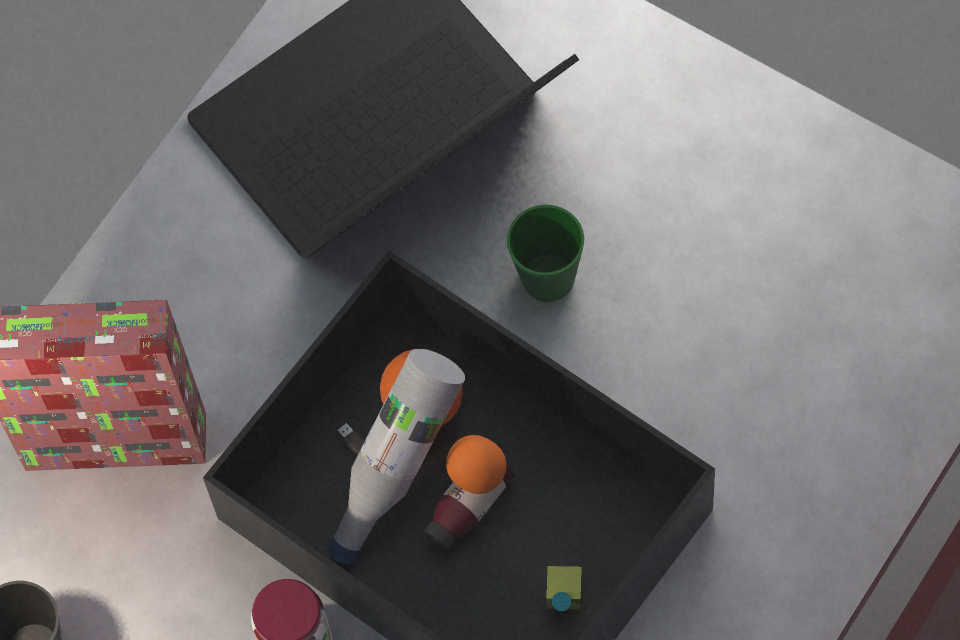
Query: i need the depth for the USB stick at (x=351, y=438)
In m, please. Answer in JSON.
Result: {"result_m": 3.29}
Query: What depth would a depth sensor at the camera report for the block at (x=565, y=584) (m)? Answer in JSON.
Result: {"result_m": 3.19}
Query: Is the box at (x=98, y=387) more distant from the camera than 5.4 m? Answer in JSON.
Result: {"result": false}
